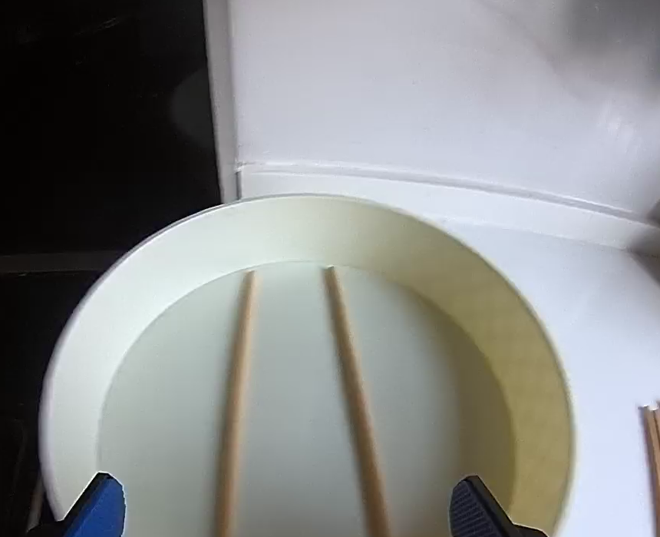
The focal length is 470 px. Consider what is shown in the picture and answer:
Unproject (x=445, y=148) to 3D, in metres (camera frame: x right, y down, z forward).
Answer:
(0.103, -0.109, 0.406)

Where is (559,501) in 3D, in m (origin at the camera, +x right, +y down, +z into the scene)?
(0.117, 0.108, 0.193)

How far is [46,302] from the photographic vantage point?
1.120 ft

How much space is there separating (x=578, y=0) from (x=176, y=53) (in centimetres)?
29.9

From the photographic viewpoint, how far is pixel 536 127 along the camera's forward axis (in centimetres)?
38.4

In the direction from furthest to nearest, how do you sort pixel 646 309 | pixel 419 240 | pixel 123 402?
pixel 646 309
pixel 419 240
pixel 123 402

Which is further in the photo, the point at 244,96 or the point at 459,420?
the point at 244,96

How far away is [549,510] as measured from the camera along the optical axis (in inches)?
7.76

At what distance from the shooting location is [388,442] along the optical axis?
26.2cm

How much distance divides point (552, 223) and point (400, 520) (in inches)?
13.47

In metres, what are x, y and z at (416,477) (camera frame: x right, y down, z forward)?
(0.052, 0.118, 0.249)

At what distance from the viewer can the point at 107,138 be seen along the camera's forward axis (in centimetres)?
29.1

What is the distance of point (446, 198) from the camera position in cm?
43.1

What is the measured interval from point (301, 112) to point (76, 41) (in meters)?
0.192

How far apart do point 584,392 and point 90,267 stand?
422 mm

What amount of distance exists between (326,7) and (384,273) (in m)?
0.205

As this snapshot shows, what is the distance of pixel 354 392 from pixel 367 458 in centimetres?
4.3

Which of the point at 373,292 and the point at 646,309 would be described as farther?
the point at 646,309

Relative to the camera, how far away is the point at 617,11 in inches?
11.49

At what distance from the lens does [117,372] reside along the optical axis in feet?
0.900

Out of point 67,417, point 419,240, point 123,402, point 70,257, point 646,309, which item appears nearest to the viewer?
point 67,417

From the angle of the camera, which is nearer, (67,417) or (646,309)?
(67,417)

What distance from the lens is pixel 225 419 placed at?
0.856ft
